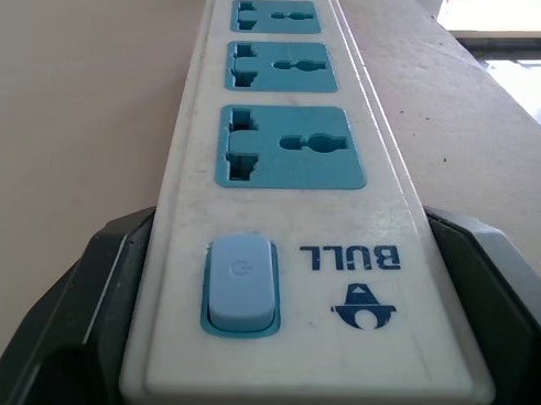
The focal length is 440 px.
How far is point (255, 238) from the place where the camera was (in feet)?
0.255

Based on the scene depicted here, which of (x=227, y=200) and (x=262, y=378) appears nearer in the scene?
(x=262, y=378)

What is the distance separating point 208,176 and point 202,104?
1.21 inches

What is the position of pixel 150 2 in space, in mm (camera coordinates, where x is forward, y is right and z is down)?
(241, -69, -115)

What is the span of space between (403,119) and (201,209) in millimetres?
111

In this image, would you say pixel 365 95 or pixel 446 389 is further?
pixel 365 95

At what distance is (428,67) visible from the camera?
205 mm

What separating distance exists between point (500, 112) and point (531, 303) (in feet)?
0.454

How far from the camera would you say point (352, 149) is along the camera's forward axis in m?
0.104

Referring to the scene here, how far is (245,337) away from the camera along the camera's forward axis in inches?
2.67

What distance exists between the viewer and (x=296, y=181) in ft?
0.310

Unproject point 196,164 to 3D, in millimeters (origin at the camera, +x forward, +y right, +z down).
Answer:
(96, -16, -8)

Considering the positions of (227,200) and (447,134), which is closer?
(227,200)

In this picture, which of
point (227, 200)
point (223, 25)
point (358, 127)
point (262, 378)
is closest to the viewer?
point (262, 378)

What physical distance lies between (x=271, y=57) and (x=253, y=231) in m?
0.075

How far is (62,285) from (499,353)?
67 millimetres

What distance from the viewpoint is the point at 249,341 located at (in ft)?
0.221

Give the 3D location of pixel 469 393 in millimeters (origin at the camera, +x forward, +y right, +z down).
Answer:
(64, 28, 27)

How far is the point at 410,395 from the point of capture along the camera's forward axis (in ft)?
0.208

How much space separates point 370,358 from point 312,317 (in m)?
0.011

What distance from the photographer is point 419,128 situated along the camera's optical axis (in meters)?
0.166

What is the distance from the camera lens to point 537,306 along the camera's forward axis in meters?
0.064

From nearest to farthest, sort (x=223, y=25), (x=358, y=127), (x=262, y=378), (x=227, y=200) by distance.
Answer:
1. (x=262, y=378)
2. (x=227, y=200)
3. (x=358, y=127)
4. (x=223, y=25)
